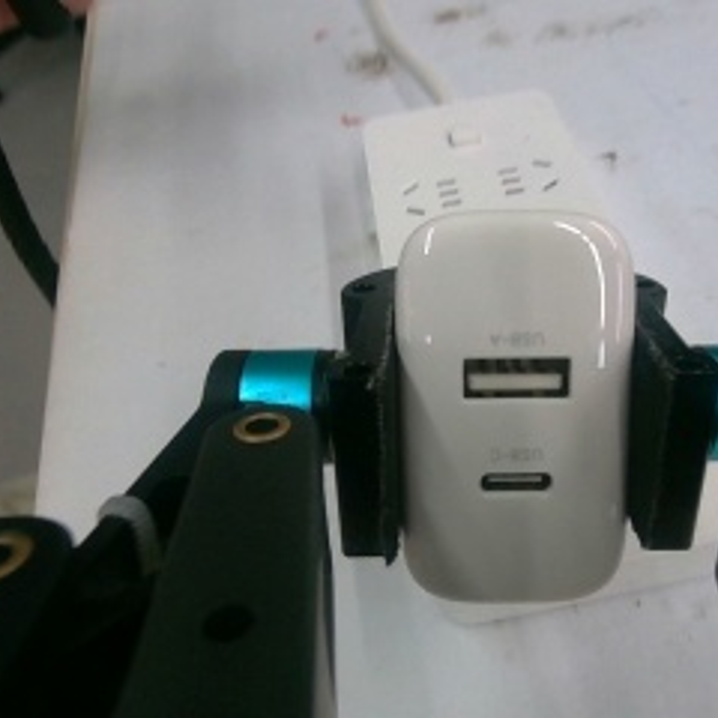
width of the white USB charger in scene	3.3 cm.
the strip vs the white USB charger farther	The strip.
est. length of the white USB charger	5.9 cm.
